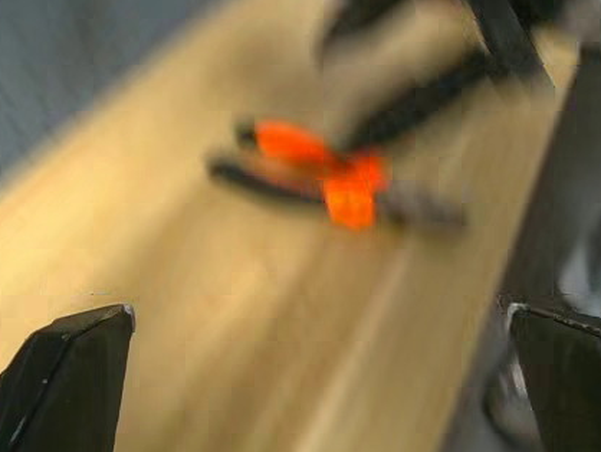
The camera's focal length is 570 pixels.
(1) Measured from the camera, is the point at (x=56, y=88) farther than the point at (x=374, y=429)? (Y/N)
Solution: Y.
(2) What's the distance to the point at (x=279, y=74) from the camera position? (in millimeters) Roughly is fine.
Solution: 422
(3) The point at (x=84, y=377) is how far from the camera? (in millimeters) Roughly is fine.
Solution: 76
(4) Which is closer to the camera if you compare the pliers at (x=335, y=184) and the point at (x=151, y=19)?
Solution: pliers at (x=335, y=184)
